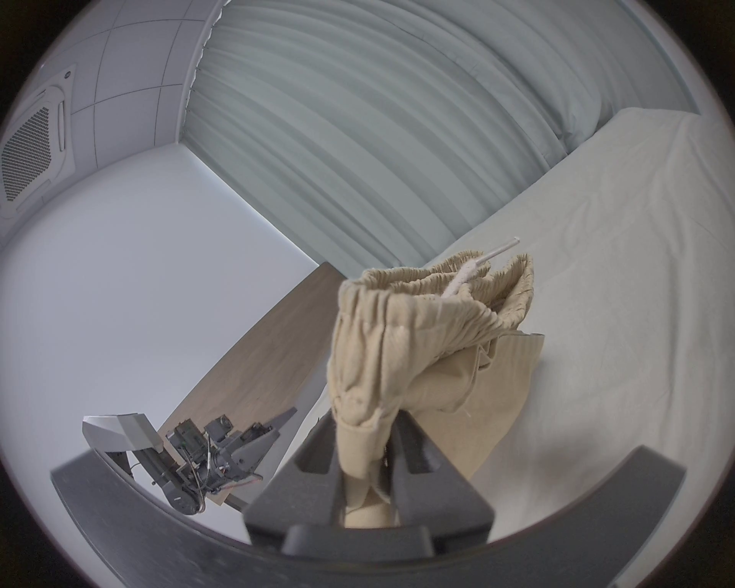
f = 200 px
Determine the distance from the point at (257, 276) to the point at (212, 229).
(A) 72.8 inches
(B) 10.2 inches
(C) 19.7 inches
(D) 37.8 inches
C
Determine the distance from the point at (462, 228) to the point at (267, 139).
(A) 52.7 inches
(B) 25.5 inches
A
Determine the distance from the point at (302, 129) to the point at (381, 228).
(A) 14.7 inches
(B) 62.6 inches
(C) 30.3 inches
C
Tell me the distance from the viewpoint to the point at (381, 228).
(A) 89.5 inches
(B) 46.3 inches
B
